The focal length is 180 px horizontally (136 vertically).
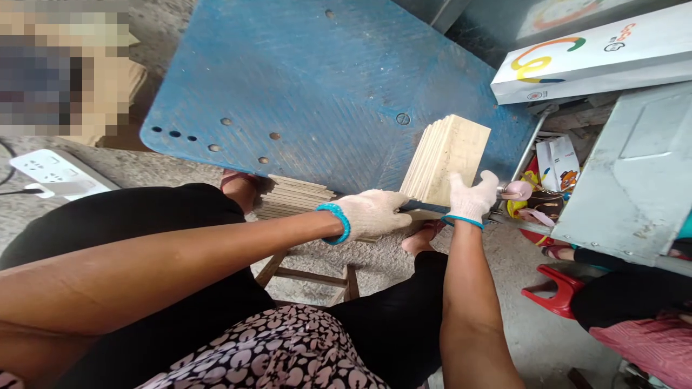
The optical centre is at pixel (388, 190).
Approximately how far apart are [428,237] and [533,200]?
58.3 centimetres

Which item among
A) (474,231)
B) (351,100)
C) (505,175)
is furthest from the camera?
(505,175)

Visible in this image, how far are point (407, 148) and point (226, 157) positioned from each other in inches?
15.42

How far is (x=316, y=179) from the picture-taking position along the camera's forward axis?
1.354 feet

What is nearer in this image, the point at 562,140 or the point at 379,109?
the point at 379,109

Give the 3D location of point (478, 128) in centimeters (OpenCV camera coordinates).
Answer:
(19.4, -17.7, 39.3)

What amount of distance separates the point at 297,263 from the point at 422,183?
0.566 m

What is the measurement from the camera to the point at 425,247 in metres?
0.635

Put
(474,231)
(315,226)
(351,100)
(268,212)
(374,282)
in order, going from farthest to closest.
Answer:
(374,282), (351,100), (268,212), (474,231), (315,226)

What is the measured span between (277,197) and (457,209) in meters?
0.343

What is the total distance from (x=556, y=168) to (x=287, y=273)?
1.135m

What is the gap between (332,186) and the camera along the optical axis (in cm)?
42.9

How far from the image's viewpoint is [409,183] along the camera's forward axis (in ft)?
1.450

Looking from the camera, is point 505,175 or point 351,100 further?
point 505,175

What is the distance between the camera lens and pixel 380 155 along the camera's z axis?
0.452 meters

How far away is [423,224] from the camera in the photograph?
27.95 inches

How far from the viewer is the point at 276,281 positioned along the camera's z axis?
62.0 cm

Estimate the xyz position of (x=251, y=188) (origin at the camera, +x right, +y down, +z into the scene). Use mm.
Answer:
(-378, -6, 501)

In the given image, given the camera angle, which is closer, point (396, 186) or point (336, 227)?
point (336, 227)

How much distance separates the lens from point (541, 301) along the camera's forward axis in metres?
0.964

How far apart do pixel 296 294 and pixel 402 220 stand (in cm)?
67.2

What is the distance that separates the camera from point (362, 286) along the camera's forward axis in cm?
71.4

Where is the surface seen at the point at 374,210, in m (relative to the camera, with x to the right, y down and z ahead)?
(-0.017, 0.031, 0.211)
